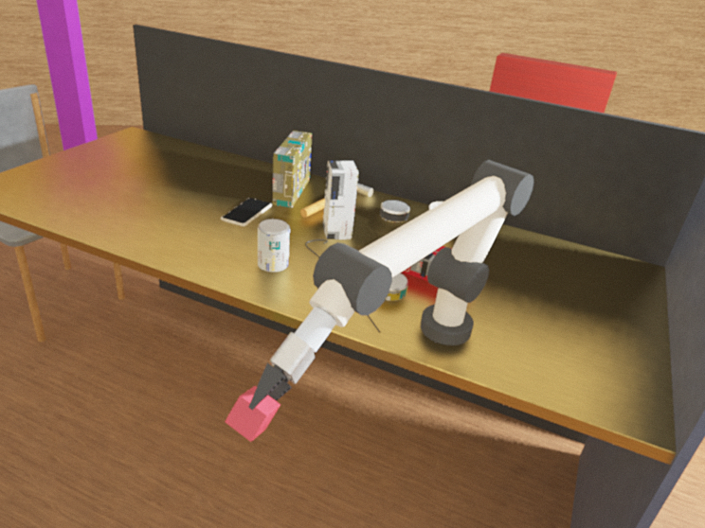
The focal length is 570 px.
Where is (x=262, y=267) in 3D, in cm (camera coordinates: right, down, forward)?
(-21.5, 0.8, 136.6)

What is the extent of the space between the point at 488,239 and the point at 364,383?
1201 millimetres

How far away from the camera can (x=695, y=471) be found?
6.488 feet

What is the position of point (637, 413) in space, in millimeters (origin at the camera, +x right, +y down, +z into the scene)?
(533, 280, 1073)

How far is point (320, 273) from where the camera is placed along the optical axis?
0.876 m

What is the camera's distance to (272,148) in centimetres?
202.0

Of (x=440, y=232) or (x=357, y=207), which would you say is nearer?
(x=440, y=232)

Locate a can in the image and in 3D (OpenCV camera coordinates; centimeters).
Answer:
(394, 211), at (12.1, -15.1, 164.4)

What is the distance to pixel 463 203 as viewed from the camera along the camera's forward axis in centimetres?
103.2

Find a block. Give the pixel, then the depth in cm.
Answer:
(250, 417), 79.1 cm

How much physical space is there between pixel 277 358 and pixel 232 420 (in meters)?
0.109

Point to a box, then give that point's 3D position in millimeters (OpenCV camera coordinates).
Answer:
(291,168), at (-174, -270, 1620)

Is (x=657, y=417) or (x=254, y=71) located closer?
(x=657, y=417)

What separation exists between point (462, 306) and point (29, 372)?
170.8cm

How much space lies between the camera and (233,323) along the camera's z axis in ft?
8.001

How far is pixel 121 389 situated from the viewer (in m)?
2.048

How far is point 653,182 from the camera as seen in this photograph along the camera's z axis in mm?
1565

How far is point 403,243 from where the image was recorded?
92.5cm

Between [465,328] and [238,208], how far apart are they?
77.0 centimetres

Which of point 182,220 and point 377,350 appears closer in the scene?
point 377,350
